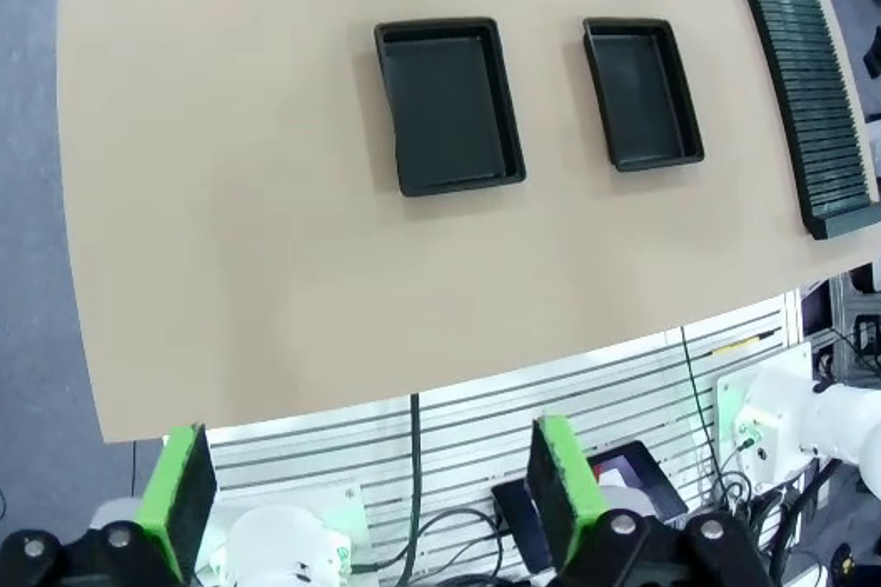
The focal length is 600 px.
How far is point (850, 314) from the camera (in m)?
1.589
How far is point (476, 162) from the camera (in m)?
0.645
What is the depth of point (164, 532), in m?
0.105
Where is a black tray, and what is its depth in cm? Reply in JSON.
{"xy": [443, 65], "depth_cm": 64.4}
